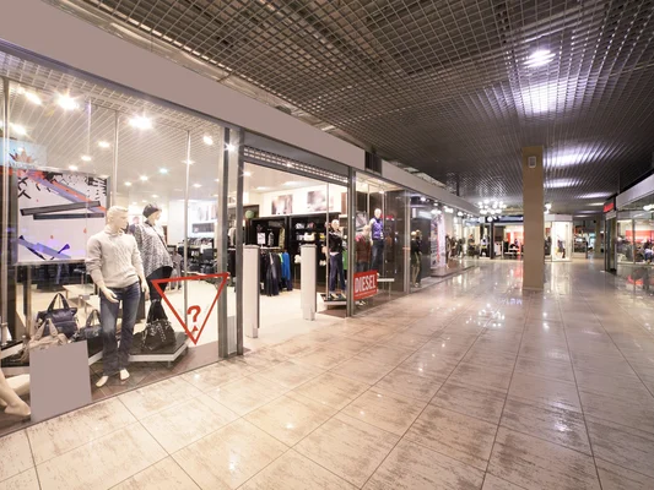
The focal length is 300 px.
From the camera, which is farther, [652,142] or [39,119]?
[652,142]

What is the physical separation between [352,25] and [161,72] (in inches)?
77.6

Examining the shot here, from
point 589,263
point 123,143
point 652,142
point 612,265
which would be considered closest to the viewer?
point 123,143

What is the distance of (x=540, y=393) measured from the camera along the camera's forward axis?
2572 millimetres

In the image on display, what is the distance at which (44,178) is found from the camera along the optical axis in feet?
9.64

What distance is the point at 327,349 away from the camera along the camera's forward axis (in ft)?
12.2

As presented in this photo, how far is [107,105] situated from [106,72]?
1.29 metres

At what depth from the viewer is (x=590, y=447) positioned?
1.87 m

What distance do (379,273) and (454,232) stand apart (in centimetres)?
868

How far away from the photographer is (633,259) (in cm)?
1102

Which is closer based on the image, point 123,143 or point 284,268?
point 123,143

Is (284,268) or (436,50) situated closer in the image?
(436,50)

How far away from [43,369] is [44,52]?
7.45 ft

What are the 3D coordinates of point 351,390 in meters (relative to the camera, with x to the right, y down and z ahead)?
(0.22, 1.29, 2.66)

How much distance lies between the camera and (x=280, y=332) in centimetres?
451

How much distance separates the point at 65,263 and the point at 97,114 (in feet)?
6.22

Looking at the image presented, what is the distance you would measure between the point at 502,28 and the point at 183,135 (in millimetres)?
4090

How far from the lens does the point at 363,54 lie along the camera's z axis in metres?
3.67

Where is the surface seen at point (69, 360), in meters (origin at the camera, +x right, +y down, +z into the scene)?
(-1.99, 0.90, 2.37)

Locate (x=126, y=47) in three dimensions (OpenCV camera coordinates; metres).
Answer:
(-1.63, -1.62, 2.49)

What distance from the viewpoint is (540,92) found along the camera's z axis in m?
4.51

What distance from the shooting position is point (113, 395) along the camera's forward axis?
8.58 ft

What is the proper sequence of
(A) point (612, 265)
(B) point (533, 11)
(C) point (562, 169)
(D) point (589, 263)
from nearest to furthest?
(B) point (533, 11)
(C) point (562, 169)
(A) point (612, 265)
(D) point (589, 263)
